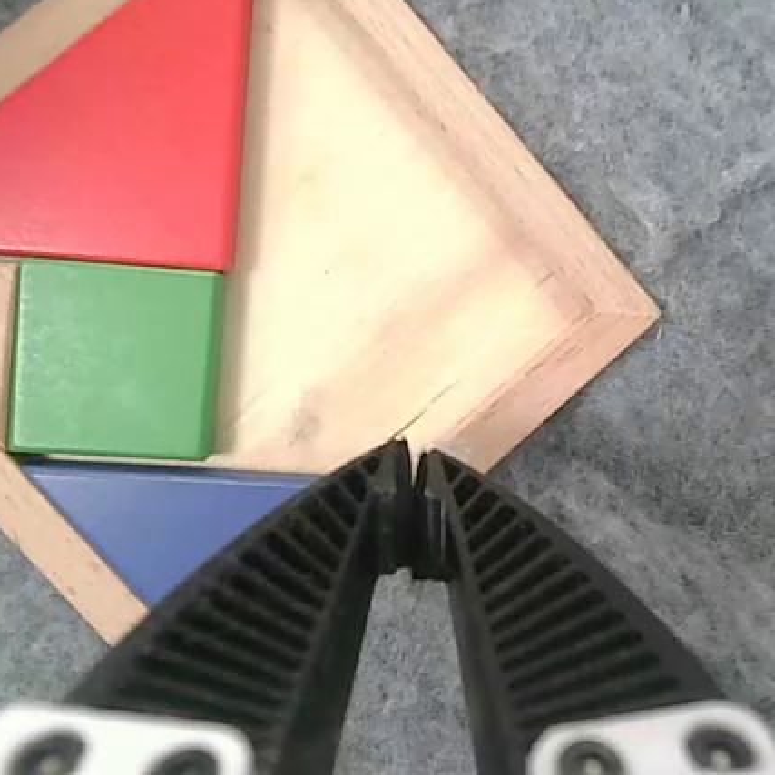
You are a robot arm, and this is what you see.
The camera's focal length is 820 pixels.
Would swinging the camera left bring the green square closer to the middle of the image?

Yes

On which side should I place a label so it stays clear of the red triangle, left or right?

Right

